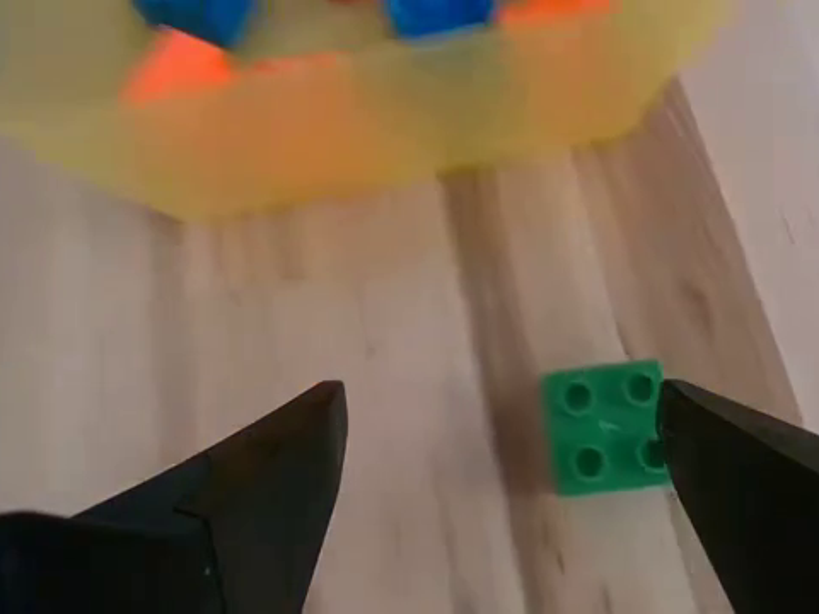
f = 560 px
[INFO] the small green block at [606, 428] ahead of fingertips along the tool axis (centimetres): 2.8
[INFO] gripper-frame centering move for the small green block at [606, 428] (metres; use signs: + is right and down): (0.028, 0.024)
